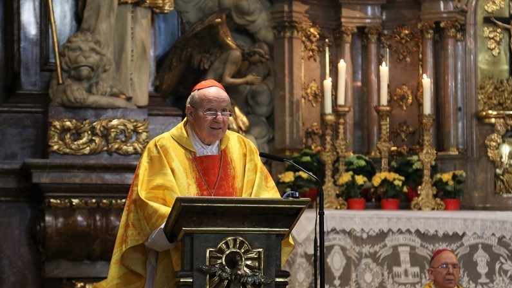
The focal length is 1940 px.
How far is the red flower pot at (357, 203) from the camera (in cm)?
1796.9
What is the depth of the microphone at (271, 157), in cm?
900.0
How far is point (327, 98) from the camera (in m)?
17.625
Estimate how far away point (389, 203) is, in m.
18.406
